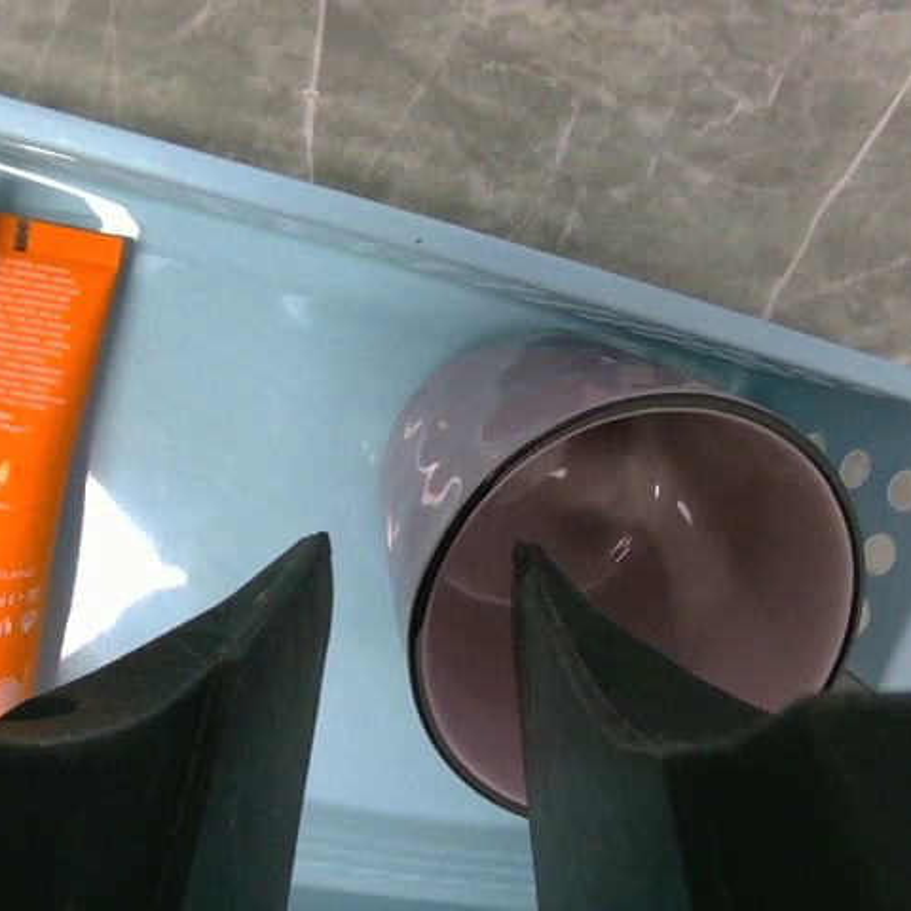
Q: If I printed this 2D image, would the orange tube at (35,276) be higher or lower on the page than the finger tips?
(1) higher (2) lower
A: (1)
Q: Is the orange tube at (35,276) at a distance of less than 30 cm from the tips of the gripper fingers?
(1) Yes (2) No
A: (1)
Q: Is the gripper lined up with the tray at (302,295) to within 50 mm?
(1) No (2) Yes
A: (2)
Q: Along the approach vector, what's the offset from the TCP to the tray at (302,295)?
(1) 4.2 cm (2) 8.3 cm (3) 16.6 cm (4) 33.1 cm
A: (2)
